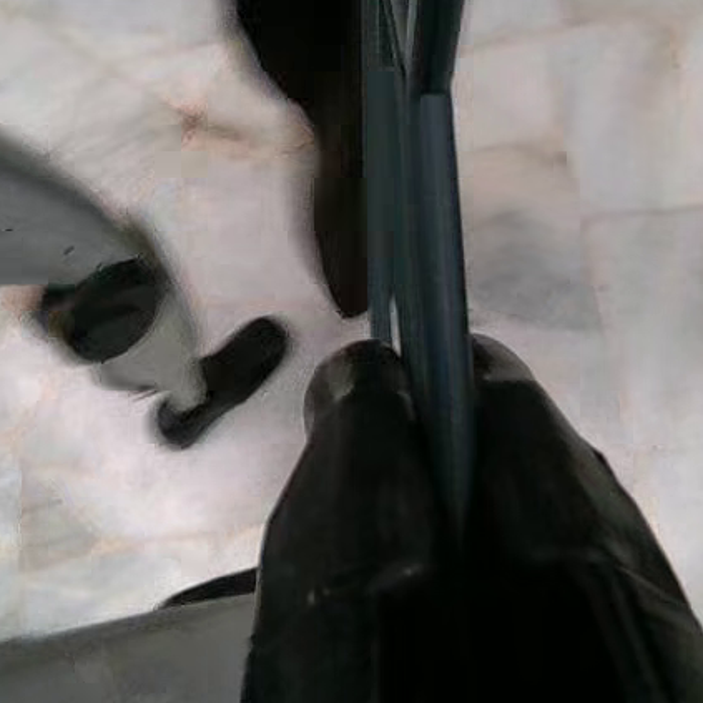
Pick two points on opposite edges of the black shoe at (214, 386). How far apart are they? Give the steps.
Real size ~ 17.7 cm
Opposite edges: (160, 432), (284, 329)
Apparent size = sqrt((284 - 160)**2 + (432 - 329)**2) = 161 px
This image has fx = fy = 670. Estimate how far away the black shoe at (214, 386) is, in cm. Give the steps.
Distance from the camera = focal length * real size / apparent size = 670 * 17.7 / 161 = 73.7 cm
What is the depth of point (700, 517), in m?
0.665
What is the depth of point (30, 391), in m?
0.790
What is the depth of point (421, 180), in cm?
7.1
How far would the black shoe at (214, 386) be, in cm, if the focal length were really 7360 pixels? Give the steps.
Distance from the camera = focal length * real size / apparent size = 7360 * 17.7 / 161 = 809.1 cm
